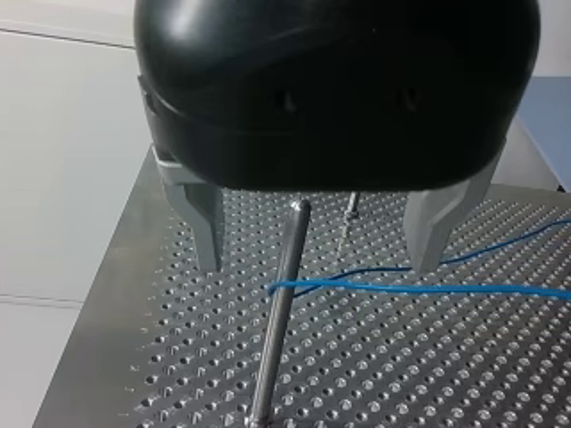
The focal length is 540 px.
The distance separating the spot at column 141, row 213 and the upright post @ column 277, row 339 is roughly 301 mm.
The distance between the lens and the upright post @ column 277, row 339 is 303 mm.
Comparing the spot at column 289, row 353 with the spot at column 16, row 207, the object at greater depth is the spot at column 16, row 207.
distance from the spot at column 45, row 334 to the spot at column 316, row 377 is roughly 1145 mm
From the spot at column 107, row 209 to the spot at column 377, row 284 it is 949 mm.
